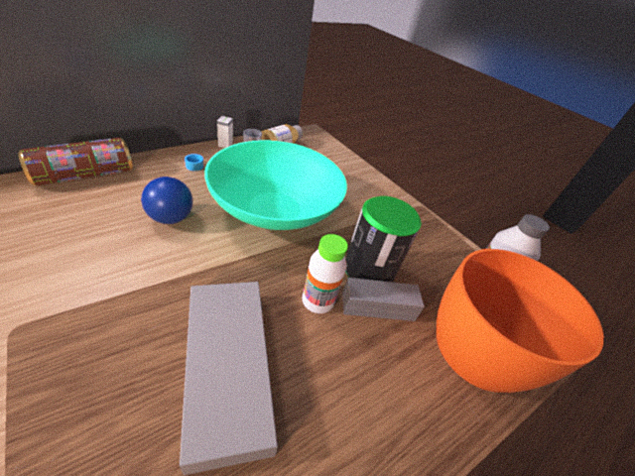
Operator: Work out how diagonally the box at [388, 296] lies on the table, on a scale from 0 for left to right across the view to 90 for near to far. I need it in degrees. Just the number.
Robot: 0
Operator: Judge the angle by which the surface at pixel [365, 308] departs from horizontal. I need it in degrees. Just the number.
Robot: 90
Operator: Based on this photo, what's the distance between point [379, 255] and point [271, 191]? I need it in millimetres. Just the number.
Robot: 249
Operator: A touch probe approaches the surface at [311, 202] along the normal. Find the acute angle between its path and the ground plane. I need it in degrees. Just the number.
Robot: 57
